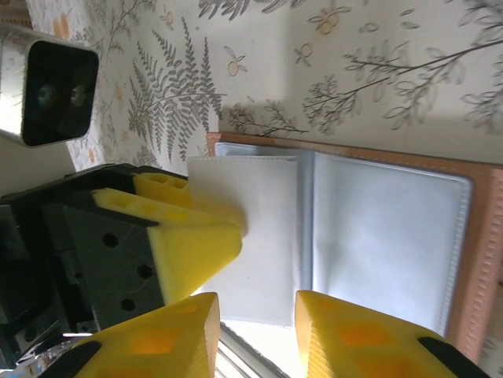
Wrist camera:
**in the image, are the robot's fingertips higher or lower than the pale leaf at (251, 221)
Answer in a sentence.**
In the image, the robot's fingertips appear lower than the pale leaf at (251, 221).

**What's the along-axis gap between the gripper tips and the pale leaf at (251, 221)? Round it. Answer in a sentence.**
Measured along the approach axis, the fingertips are short of the pale leaf at (251, 221) by 0.06 metres.

